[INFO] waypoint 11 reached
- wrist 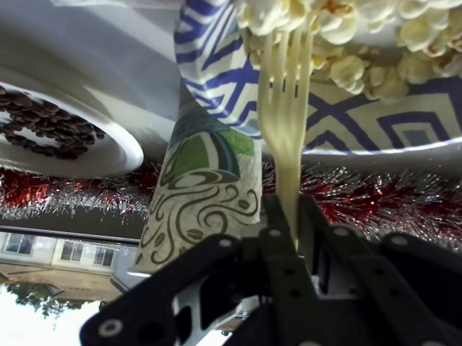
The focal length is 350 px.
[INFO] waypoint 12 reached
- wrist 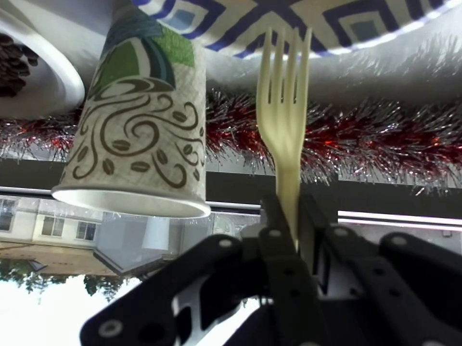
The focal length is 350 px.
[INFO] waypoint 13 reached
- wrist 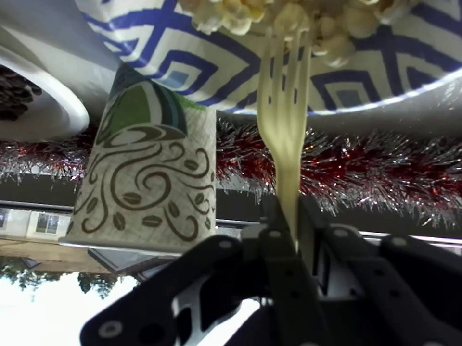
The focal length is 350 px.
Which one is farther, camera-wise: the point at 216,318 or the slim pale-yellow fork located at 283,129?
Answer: The slim pale-yellow fork located at 283,129.
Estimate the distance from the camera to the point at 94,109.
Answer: 29.7 centimetres.
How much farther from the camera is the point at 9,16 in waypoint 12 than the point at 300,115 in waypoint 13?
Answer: 3.5 centimetres.
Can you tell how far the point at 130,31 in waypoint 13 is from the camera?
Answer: 13.7 centimetres.
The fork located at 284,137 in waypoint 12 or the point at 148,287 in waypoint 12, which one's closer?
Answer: The point at 148,287 in waypoint 12.
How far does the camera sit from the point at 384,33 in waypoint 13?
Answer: 15.5 centimetres.
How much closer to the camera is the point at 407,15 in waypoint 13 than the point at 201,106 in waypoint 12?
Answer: 6.4 centimetres.
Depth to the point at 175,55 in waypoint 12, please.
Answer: 19.5 centimetres.
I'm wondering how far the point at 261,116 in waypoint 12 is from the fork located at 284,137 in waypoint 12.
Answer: 1.5 centimetres.
